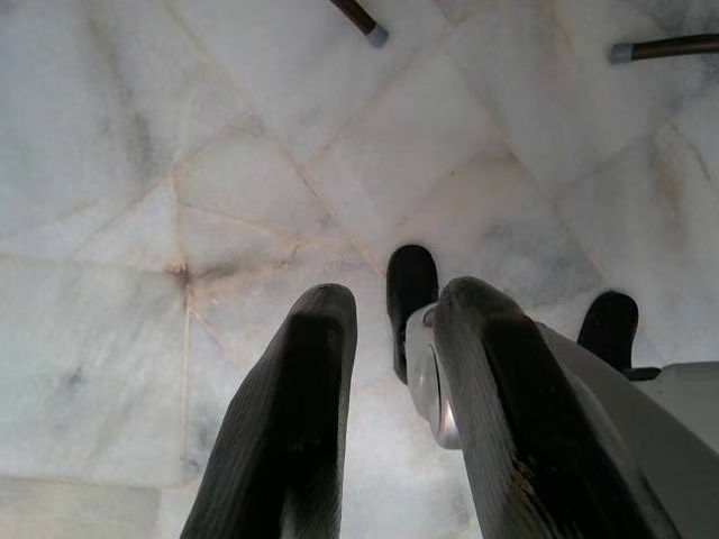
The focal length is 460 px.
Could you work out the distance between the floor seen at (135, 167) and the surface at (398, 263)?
~40.1 cm
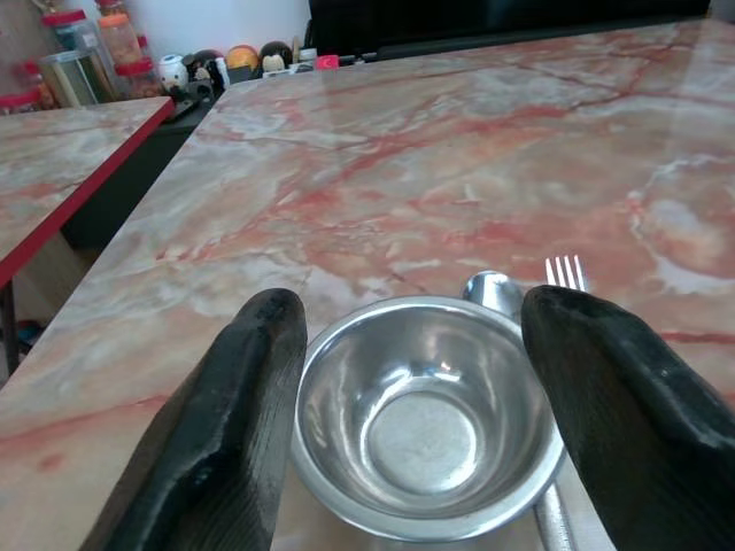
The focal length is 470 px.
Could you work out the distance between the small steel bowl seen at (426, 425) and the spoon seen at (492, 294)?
~8.7 cm
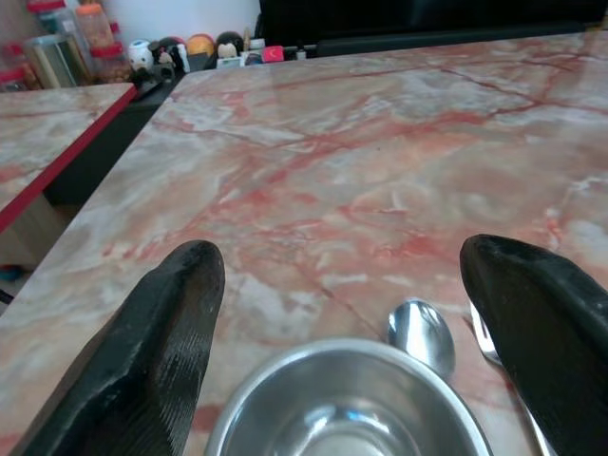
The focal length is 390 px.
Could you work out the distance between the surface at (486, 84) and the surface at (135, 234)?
~53.1 cm
